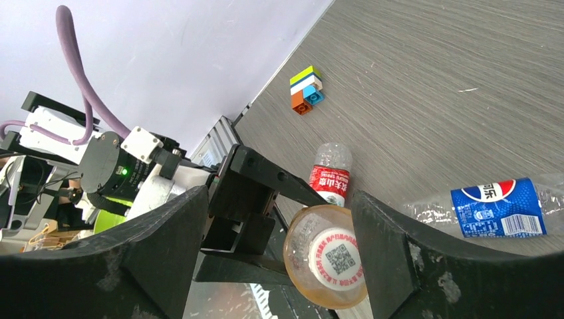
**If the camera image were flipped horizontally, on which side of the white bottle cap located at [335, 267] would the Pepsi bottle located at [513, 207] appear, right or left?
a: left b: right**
a

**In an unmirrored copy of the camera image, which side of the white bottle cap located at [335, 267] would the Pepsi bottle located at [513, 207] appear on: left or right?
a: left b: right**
b

